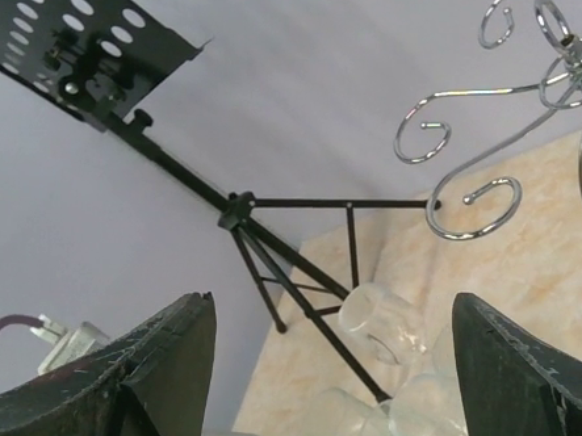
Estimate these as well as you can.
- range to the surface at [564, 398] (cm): 7.7
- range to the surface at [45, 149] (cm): 97.5
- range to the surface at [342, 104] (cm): 86.8
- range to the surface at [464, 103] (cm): 79.1
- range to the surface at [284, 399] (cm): 89.5
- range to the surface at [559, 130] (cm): 76.4
